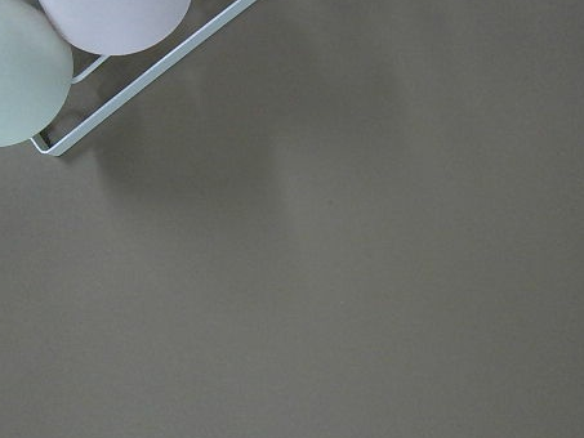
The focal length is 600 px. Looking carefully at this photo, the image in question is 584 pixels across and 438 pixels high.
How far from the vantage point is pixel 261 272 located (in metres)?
0.373

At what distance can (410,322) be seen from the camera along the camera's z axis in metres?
0.360

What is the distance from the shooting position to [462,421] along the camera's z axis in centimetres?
35.5

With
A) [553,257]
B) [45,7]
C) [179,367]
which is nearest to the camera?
[45,7]

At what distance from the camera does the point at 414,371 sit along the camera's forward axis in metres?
0.359

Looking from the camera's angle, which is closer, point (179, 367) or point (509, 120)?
point (509, 120)

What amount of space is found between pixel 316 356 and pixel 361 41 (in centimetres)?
19.5

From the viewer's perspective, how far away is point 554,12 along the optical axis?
0.352m

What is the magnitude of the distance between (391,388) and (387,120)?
0.162 metres

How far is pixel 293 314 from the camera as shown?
37.0cm

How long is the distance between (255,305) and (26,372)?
15.5 centimetres

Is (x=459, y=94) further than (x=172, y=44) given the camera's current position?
No

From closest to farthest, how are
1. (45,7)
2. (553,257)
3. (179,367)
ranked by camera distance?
(45,7) → (553,257) → (179,367)

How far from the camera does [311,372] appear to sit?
368 millimetres

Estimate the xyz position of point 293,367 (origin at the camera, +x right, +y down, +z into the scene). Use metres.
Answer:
(0.001, 0.091, 0.369)

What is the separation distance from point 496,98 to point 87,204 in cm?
26.4

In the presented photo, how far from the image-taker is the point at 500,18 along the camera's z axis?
356mm

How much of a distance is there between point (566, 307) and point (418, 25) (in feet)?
0.625

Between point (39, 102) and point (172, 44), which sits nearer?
point (39, 102)

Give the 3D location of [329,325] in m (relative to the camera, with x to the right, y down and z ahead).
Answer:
(0.023, 0.065, 0.367)

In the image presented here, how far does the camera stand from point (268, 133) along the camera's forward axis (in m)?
0.374

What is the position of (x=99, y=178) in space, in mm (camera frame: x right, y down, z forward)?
(-123, -26, 388)

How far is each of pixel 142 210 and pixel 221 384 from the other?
12.0 centimetres
